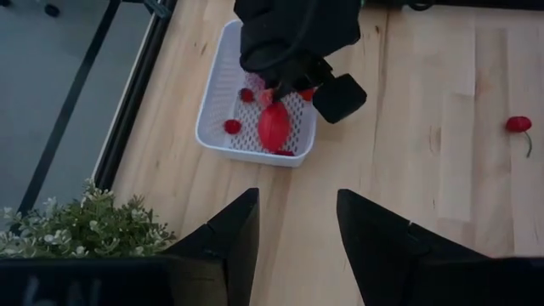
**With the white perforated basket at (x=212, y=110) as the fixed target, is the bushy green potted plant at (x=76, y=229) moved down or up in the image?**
Up

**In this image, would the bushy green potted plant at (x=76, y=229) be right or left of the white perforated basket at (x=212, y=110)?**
Left

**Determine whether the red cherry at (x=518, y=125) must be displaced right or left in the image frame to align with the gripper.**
Left

